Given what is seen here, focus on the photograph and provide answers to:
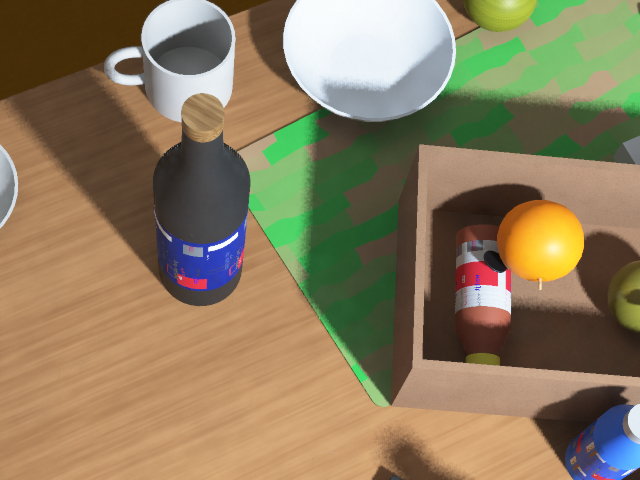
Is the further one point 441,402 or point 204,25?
point 204,25

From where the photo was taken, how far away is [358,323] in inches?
45.34

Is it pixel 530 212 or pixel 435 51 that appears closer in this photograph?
pixel 530 212

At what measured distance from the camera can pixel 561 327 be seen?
1.165 metres

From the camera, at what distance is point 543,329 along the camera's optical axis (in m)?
1.163

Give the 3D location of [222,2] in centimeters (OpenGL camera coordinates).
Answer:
(-16.3, 39.6, -211.7)

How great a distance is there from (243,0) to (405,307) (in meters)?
1.149

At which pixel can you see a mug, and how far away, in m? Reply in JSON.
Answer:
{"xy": [182, 51], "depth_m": 1.240}

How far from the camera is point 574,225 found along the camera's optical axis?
108.8 cm

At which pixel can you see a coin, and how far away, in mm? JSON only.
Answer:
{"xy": [494, 261], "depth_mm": 1122}

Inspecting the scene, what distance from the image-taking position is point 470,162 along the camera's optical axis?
1.101 metres

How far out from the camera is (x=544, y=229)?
3.531 feet

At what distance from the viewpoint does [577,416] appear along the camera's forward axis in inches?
44.11

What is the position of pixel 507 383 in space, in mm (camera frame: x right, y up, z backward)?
(154, -117, -1039)

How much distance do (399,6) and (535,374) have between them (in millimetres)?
425

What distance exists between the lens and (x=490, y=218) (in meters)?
1.200

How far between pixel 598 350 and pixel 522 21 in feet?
1.092

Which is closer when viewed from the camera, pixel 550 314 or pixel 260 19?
pixel 550 314
